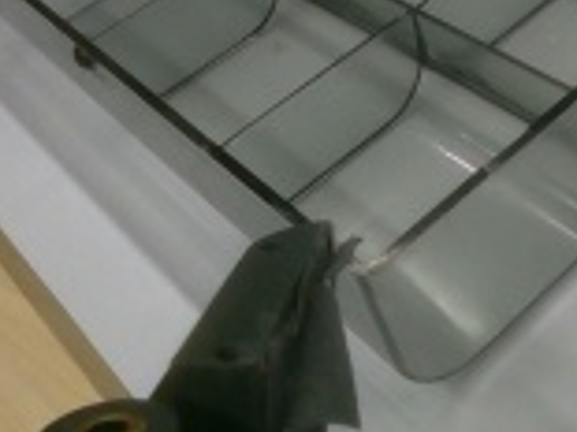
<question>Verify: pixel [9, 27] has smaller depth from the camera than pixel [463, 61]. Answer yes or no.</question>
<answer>No</answer>
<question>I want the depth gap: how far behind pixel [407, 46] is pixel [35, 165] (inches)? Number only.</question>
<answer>1.4</answer>
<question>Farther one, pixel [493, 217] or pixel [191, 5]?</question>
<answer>pixel [191, 5]</answer>
